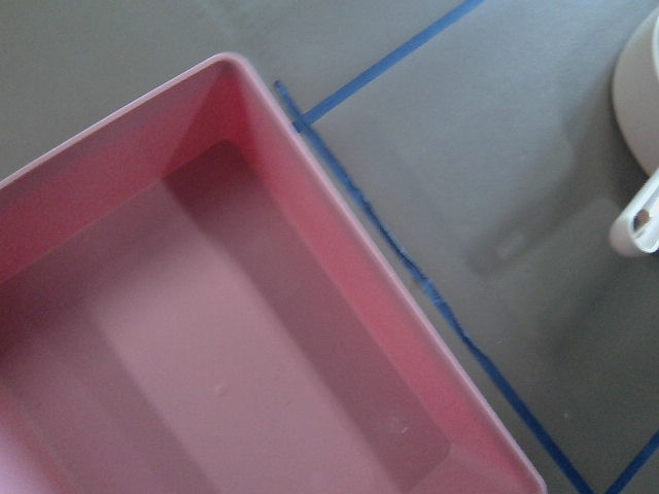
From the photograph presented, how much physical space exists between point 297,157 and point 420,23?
0.656 ft

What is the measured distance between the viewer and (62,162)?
0.858 feet

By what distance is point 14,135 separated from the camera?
0.34 metres

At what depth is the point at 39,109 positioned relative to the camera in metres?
0.35

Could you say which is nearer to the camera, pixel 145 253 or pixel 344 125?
pixel 145 253

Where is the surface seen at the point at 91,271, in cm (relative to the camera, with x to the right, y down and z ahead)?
(-16.9, 1.5, 33.9)

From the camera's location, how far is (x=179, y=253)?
351 mm

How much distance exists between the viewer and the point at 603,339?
408 millimetres

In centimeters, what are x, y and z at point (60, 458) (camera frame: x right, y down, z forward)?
(-18.0, 13.9, 31.8)

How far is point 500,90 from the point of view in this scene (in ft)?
1.37

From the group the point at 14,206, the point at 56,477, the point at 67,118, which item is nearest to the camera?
the point at 14,206

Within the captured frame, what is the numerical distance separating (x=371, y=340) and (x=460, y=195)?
5.61 inches

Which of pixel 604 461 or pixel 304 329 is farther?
pixel 604 461

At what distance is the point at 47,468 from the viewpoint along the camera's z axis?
309mm

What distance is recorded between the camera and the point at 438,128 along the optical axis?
403mm

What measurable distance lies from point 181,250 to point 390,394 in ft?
0.62

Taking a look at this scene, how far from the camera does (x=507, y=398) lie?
0.39 metres

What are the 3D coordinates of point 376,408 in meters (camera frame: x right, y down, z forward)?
(0.035, 0.119, 0.361)

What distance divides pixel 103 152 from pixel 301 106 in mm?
162

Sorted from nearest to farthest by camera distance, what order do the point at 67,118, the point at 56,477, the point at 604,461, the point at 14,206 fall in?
the point at 14,206 < the point at 56,477 < the point at 67,118 < the point at 604,461

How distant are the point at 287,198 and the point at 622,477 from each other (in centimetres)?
35.9

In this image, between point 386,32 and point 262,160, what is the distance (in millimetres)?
162
